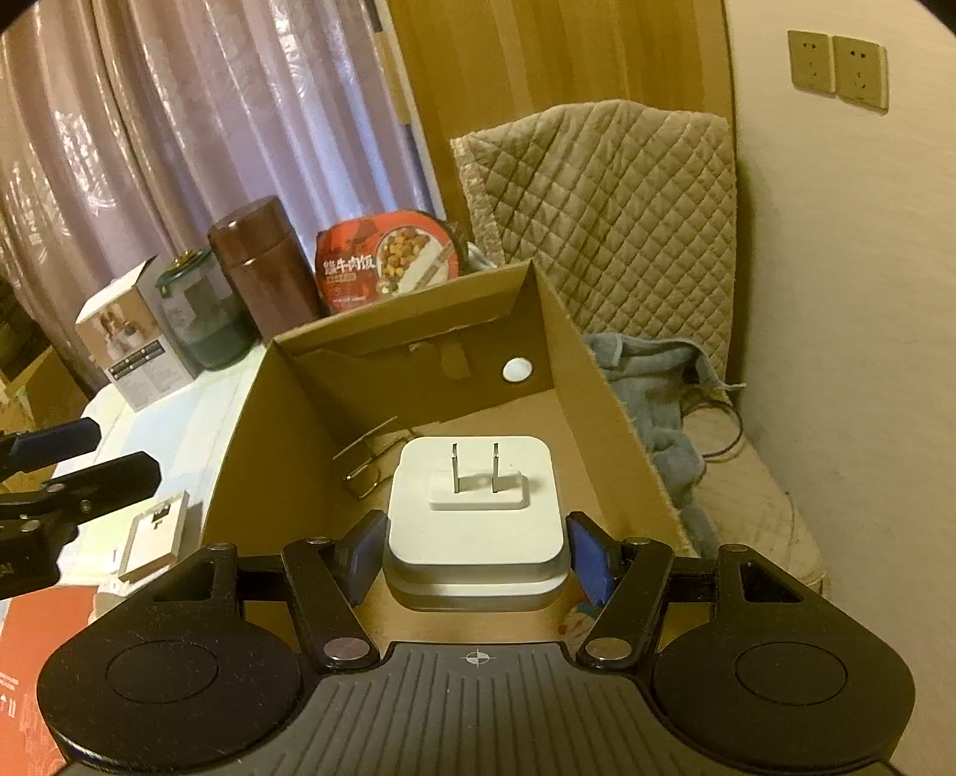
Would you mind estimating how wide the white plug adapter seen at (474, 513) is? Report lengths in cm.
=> Just about 5 cm.
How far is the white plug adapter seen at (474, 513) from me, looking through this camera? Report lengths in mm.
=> Approximately 125 mm.
